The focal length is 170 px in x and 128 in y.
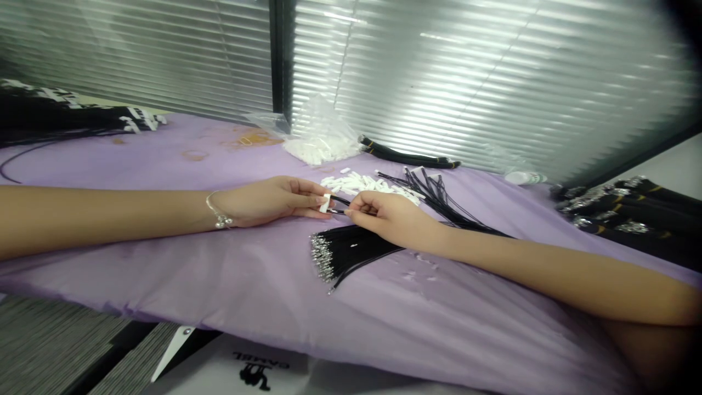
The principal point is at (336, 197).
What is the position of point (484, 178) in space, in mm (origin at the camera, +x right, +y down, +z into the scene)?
(431, -73, 504)

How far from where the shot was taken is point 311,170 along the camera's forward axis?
361 mm

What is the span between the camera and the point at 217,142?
0.415m

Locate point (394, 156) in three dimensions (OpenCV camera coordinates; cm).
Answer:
(16.9, -16.2, 51.3)

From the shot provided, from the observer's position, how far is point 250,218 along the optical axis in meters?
0.176

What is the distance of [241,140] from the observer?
0.453m

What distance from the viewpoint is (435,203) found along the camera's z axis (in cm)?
31.9

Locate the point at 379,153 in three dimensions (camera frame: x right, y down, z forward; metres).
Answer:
(0.126, -0.172, 0.514)

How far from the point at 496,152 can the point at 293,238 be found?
2.164 ft

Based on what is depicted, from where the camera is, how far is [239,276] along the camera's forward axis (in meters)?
0.150

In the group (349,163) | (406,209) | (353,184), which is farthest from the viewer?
(349,163)

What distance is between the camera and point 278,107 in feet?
1.762

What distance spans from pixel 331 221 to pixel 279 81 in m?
0.556

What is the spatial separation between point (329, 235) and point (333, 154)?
31.5 cm

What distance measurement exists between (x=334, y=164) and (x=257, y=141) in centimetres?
24.1

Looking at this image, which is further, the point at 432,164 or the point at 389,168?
the point at 432,164

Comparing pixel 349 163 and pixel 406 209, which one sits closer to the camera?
pixel 406 209

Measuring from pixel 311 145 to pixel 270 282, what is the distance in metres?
0.392

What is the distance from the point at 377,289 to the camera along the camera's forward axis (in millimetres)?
161

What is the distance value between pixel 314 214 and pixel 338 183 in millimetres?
120

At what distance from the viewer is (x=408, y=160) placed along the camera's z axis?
0.529 meters

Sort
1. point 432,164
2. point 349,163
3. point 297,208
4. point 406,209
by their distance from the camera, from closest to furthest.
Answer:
point 406,209
point 297,208
point 349,163
point 432,164
